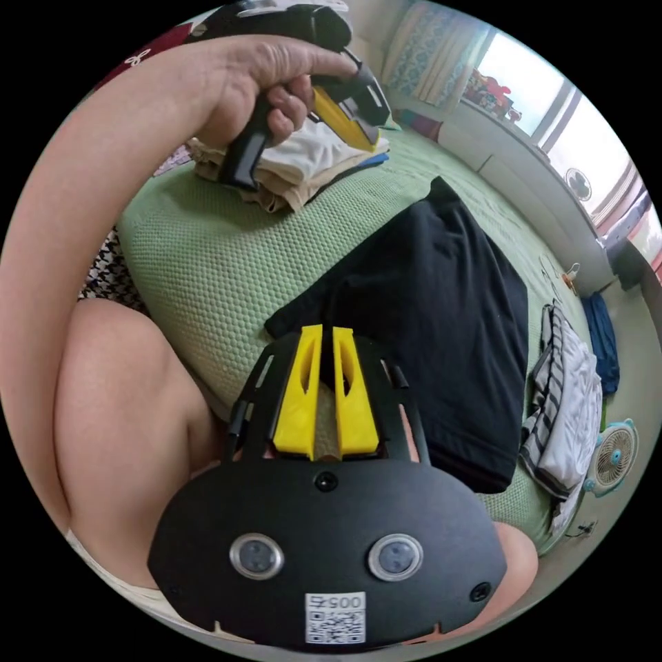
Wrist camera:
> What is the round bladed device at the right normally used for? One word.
Cooling
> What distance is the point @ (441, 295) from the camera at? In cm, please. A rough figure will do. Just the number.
19
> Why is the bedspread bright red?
The bedspread is actually light green, not bright red.
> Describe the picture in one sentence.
A fisheye view shows a person using black hand-held grippers with yellow jaws beside a bed with a dark garment and other folded clothes on it.
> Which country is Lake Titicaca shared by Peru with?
Bolivia
